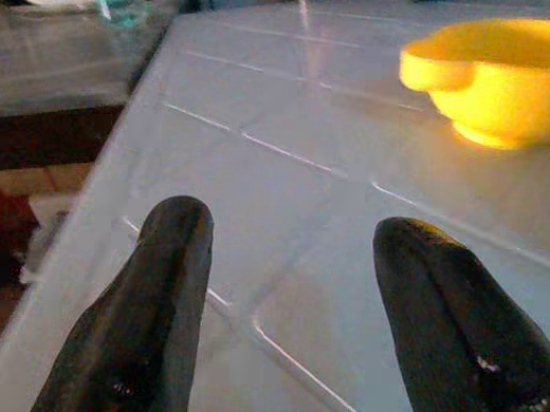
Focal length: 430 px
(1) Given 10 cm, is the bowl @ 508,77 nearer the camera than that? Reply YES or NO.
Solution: NO
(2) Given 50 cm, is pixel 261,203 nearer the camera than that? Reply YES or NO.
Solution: YES
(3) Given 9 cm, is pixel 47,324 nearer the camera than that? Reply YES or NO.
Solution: NO
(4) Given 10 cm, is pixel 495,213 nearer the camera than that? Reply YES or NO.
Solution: NO
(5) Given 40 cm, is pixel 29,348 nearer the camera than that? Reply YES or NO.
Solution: YES
